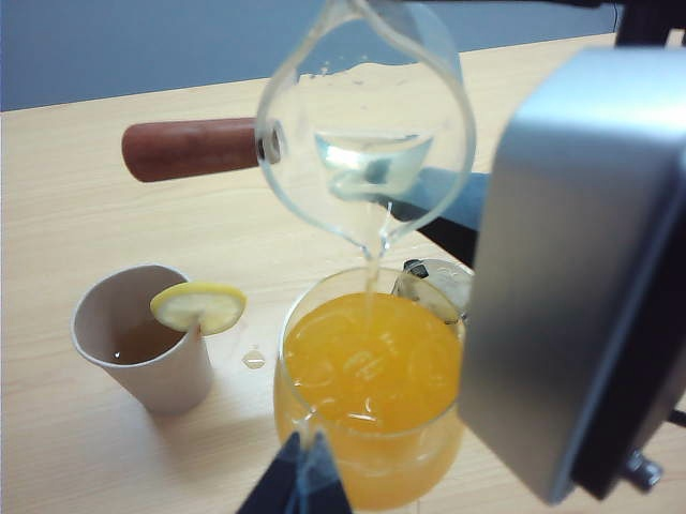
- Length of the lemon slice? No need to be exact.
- Roughly 5 centimeters at its longest.
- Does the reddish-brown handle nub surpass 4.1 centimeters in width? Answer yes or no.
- No.
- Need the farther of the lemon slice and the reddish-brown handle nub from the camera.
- My answer is the lemon slice.
